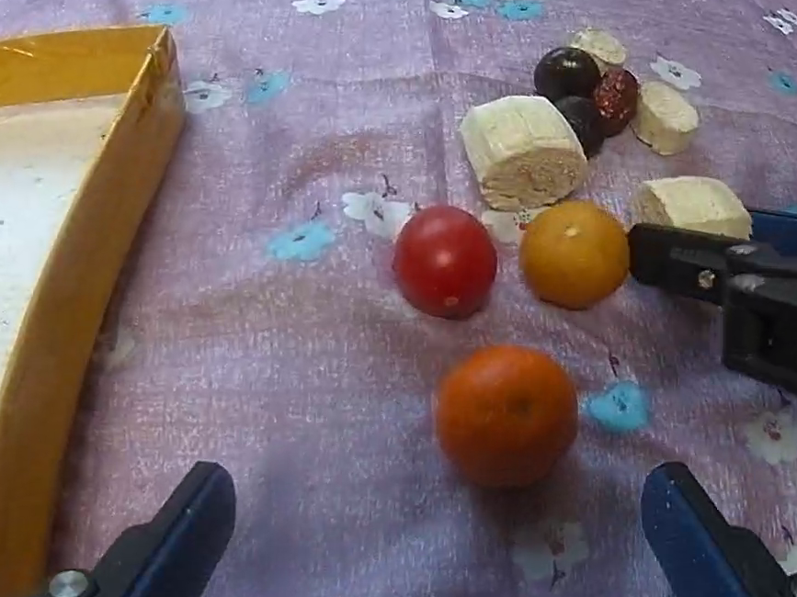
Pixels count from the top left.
In this picture, how far from the camera is the yellow-rimmed tray @ <76, 265>? Give it in m. 0.135 m
From this photo, how wide is the red tomato @ <445, 260>? Give it in m. 0.030 m
Compared to 0.076 m, is the orange tangerine @ <506, 415> wider? (Y/N) N
What's the yellow-orange fruit @ <573, 253>'s width? Give it in m. 0.033 m
